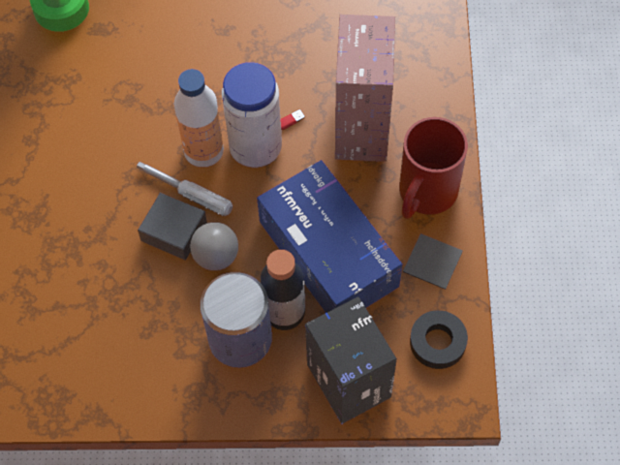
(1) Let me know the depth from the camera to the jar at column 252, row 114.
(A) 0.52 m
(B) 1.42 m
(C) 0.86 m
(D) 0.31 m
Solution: B
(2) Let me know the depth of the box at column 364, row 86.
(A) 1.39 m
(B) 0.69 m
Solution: A
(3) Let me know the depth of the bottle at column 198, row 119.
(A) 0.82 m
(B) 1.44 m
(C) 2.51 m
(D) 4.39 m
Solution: B
